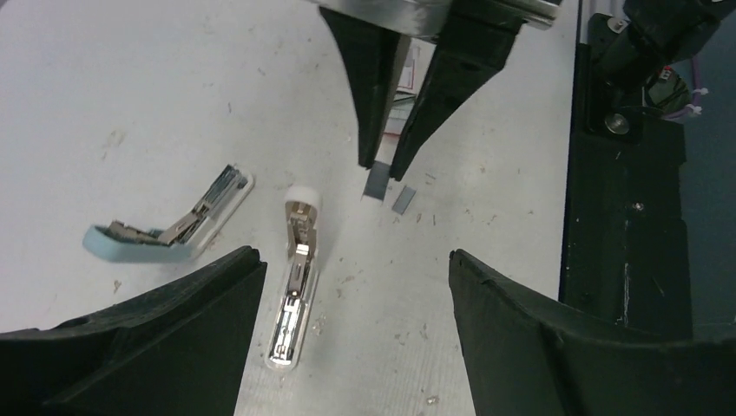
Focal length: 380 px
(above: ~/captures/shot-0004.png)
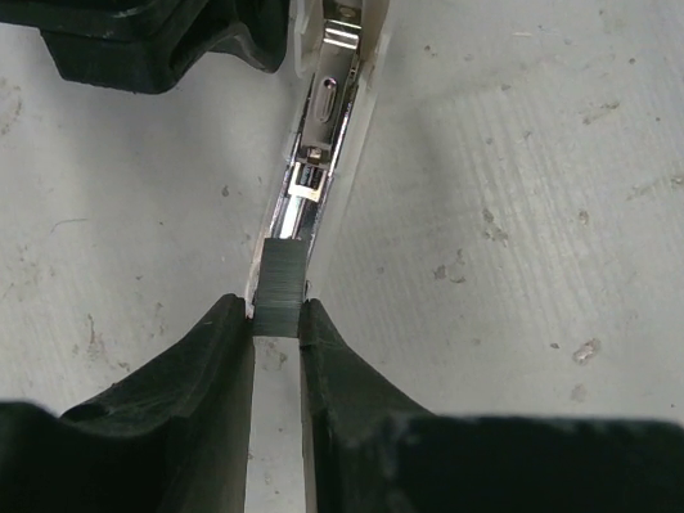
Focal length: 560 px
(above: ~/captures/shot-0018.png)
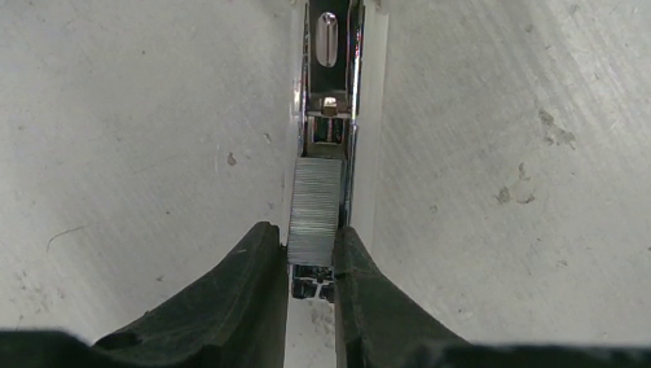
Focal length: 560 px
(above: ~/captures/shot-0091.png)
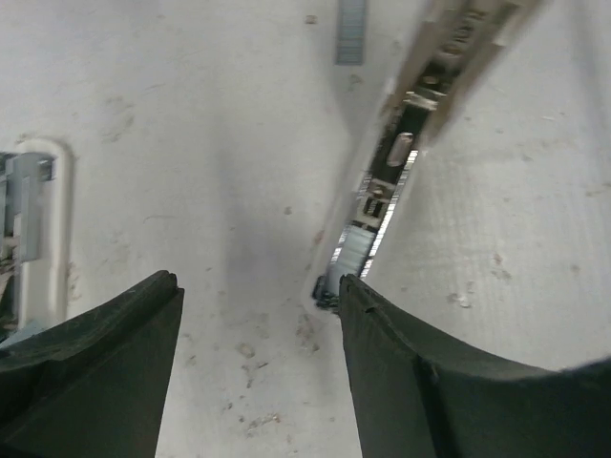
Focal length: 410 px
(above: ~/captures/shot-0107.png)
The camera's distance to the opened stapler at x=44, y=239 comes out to 0.208 m.
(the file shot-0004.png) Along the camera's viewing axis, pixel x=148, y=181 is 0.388 m out.
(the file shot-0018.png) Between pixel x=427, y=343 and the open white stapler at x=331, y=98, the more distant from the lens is pixel x=427, y=343.
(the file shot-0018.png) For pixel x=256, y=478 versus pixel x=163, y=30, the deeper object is pixel x=256, y=478.
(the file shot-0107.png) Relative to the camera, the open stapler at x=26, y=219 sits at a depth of 0.193 m.
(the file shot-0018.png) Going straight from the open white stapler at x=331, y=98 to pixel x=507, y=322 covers 0.112 m.
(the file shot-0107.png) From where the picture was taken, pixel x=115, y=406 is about 0.086 m away.
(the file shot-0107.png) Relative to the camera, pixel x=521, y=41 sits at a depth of 0.201 m.
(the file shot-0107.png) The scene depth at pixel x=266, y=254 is 0.212 m.
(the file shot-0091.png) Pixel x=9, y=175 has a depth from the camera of 0.200 m.
